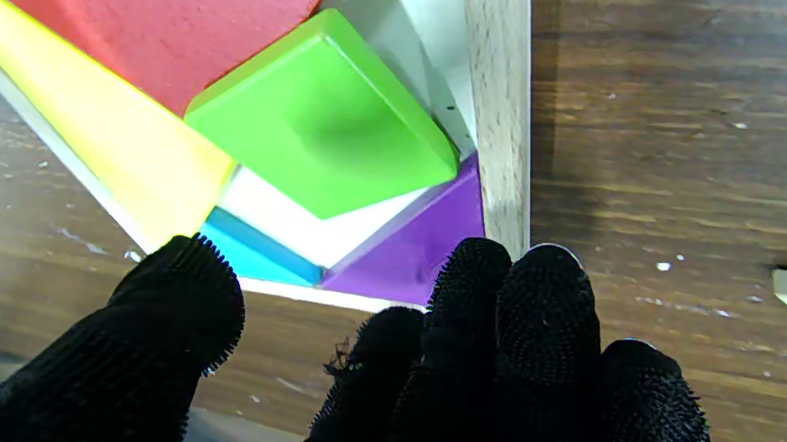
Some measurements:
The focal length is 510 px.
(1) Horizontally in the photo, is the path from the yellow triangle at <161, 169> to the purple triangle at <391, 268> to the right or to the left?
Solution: right
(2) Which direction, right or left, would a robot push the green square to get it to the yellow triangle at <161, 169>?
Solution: left
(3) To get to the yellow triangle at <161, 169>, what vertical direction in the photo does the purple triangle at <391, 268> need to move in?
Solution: up
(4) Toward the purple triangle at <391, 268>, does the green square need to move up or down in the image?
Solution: down
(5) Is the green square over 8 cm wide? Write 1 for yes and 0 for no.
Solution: 0
